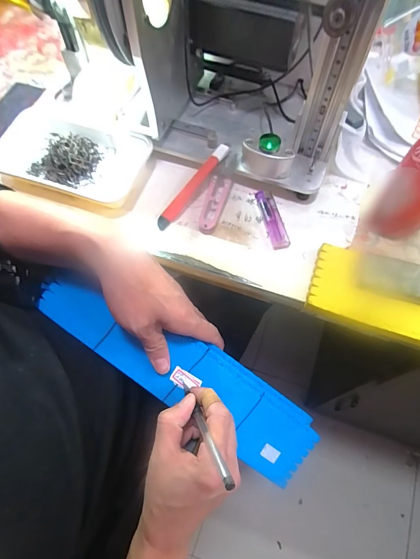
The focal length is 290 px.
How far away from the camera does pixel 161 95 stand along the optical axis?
37.0 cm

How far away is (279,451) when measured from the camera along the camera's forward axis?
299mm

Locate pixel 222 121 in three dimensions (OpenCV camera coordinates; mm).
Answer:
(16, -185, 422)

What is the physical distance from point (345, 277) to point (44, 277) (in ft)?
1.04

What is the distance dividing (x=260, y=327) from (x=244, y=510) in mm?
590

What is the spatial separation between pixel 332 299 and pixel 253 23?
0.958 feet

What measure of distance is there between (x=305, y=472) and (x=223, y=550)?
1.041ft

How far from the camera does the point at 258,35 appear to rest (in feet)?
1.20

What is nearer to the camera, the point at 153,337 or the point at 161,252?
the point at 153,337

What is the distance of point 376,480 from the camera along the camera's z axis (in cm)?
73.0

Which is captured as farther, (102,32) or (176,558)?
(102,32)

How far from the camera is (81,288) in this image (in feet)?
1.04

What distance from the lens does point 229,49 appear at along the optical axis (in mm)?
386

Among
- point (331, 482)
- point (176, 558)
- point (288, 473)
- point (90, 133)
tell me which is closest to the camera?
point (176, 558)

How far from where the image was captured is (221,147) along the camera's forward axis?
1.240ft

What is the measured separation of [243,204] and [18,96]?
36.6cm

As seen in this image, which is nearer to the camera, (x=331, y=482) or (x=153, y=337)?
(x=153, y=337)

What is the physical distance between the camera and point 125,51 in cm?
32.1

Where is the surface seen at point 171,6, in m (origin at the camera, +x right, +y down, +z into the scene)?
(-0.036, -0.244, 0.344)

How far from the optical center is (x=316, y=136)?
0.36m

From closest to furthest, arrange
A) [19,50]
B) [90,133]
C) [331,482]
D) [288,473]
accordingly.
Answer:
[288,473] < [90,133] < [19,50] < [331,482]

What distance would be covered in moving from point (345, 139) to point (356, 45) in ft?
0.33

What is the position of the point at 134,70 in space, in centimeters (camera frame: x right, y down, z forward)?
(-9.2, -24.2, 43.1)
